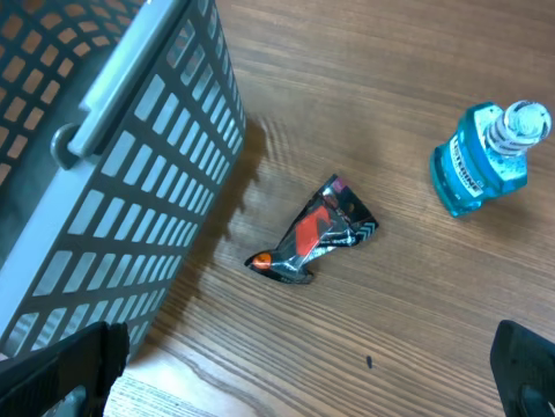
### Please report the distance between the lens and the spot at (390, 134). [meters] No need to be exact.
Approximately 0.43 m.

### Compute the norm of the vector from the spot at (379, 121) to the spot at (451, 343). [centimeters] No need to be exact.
Around 26 cm.

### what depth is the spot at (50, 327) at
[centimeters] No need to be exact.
It's about 22 cm away.

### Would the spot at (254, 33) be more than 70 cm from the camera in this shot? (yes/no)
No.

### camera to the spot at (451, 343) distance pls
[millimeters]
Roughly 379 mm.

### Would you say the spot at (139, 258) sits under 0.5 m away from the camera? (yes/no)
Yes.

